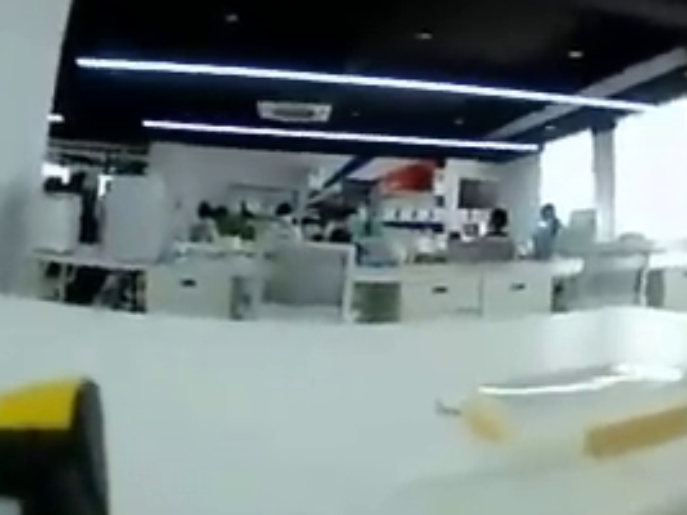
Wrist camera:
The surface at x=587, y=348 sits 2.9 ft from the camera.
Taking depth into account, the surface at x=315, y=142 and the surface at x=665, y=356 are 17.7 ft apart.
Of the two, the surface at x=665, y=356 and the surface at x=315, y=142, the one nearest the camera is the surface at x=665, y=356.
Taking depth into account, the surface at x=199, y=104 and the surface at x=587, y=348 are 17.7 ft apart.
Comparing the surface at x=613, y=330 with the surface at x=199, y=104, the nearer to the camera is the surface at x=613, y=330.
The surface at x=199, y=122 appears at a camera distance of 18.2 ft.
